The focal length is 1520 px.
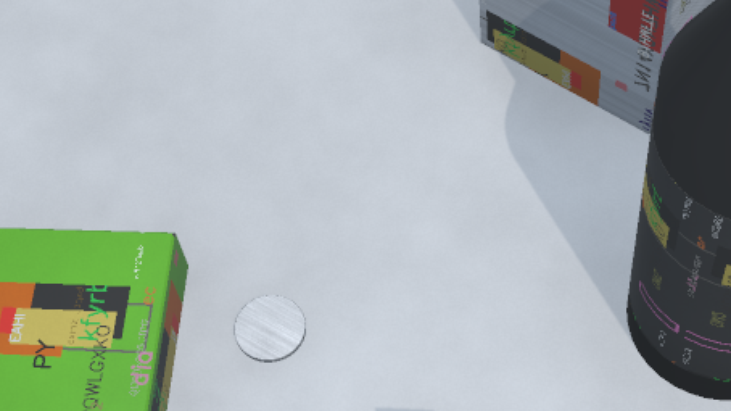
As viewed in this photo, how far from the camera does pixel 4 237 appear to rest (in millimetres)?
497

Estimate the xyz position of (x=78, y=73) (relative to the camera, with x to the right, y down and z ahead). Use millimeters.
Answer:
(-107, -49, 559)

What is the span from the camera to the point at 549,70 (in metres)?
0.532

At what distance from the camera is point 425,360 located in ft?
1.607

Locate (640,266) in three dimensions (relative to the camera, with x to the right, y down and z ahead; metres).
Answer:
(0.079, 0.018, 0.449)

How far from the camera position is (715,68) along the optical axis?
35.9cm

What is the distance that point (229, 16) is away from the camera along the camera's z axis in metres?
0.565

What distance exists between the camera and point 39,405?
1.529 ft

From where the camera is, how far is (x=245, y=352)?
49.4cm

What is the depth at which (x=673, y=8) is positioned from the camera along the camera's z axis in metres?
0.469
